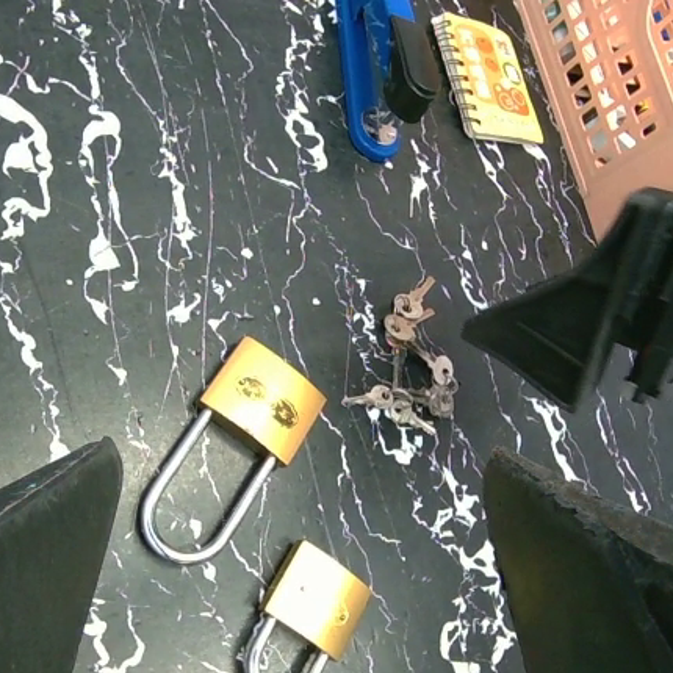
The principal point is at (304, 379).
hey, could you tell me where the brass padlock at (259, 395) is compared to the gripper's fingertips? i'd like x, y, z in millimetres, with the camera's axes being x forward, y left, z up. (162, 21, 11)
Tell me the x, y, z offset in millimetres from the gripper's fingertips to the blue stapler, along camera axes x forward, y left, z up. (232, -54, 222)
